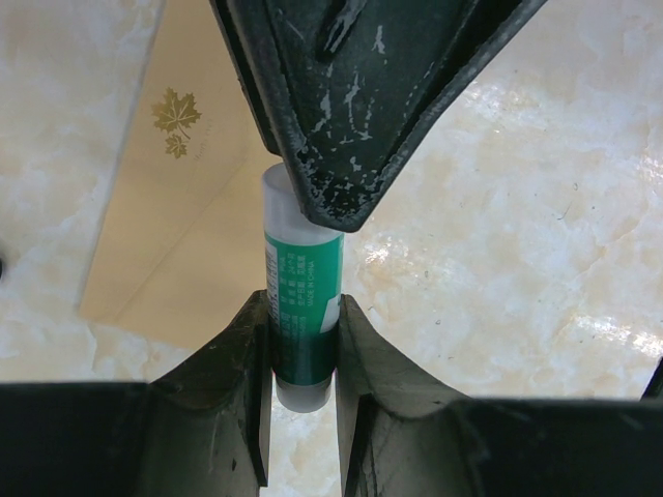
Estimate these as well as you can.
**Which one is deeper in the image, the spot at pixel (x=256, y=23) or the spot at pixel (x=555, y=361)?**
The spot at pixel (x=555, y=361).

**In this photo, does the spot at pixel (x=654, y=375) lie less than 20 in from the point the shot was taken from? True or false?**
True.

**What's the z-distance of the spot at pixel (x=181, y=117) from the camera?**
8.6 in.

